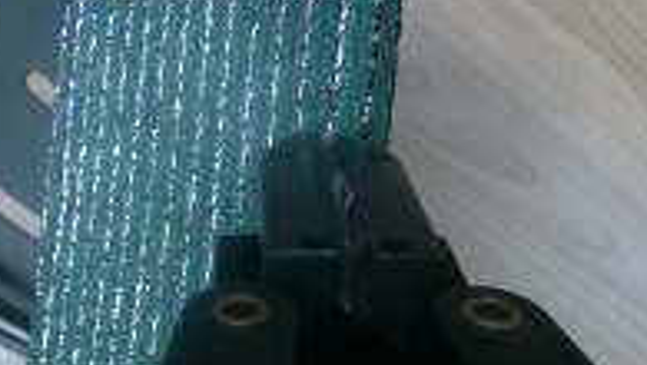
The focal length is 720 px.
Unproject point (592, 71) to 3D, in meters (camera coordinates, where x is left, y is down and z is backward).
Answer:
(-0.096, -0.040, -0.270)

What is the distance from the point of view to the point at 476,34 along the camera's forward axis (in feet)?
0.876

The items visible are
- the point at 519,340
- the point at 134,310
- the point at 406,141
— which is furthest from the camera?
the point at 406,141

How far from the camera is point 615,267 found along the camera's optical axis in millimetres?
263

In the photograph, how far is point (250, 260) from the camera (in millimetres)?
92

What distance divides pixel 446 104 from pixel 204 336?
8.12 inches

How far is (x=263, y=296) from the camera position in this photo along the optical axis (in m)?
0.076

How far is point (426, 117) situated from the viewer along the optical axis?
0.262m

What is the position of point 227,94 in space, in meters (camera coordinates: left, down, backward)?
(0.020, -0.018, -0.146)

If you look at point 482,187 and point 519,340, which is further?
point 482,187

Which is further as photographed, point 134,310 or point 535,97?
point 535,97

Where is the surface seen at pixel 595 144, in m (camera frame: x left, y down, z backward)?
(-0.096, -0.014, -0.267)

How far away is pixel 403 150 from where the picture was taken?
0.260 meters

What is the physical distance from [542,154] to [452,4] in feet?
0.205

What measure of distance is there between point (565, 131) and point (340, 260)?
0.206 m

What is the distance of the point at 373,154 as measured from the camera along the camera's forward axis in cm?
11.0

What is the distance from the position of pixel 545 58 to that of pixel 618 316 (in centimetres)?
9.4

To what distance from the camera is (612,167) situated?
0.876 ft

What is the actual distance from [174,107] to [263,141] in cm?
3.2

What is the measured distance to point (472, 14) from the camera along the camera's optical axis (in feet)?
0.879

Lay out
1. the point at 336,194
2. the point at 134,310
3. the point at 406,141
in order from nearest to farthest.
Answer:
the point at 336,194
the point at 134,310
the point at 406,141

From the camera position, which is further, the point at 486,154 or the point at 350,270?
the point at 486,154
